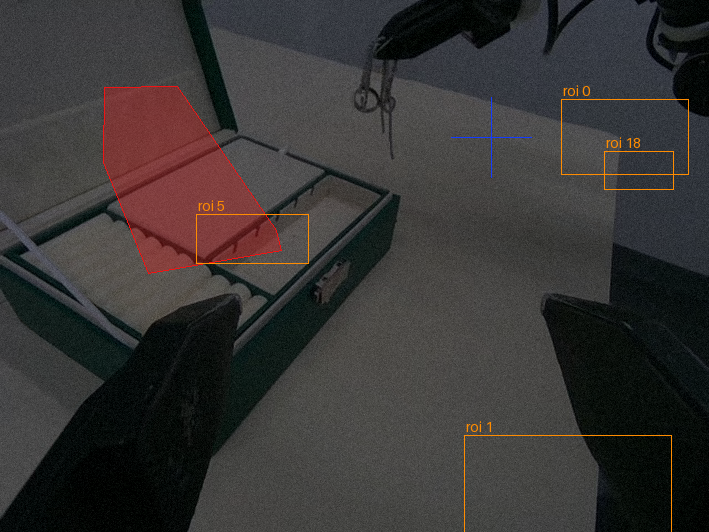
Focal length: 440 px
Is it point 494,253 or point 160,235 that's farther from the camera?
The more distant is point 494,253.

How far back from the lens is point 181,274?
Point 181,274 sits about 26.0 centimetres away.

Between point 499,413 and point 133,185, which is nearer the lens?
Point 499,413.

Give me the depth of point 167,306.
Around 24.1 centimetres.

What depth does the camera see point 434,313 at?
Estimated at 32.9 centimetres.

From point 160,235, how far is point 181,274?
They're about 4.0 centimetres apart.

